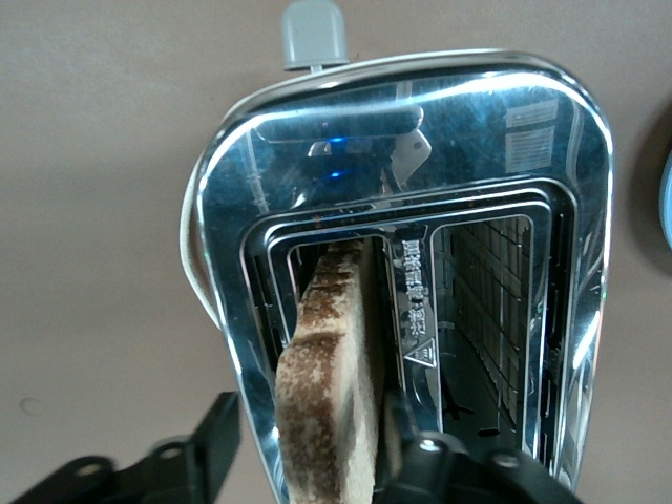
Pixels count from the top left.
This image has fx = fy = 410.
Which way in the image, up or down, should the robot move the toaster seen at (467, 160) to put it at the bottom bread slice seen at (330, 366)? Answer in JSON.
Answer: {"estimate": "down"}
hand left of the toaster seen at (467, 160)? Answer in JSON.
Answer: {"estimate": true}
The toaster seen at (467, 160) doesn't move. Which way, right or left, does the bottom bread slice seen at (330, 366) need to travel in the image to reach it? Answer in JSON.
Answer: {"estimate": "right"}
